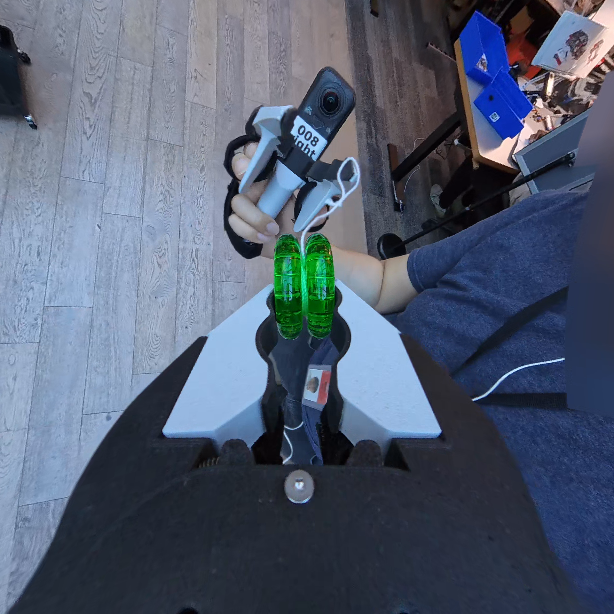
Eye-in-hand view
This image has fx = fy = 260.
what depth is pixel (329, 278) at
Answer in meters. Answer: 0.118 meters
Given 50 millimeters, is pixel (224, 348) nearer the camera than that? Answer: no
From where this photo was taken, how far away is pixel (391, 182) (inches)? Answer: 78.6 inches
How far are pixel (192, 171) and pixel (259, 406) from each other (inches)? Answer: 65.5 inches
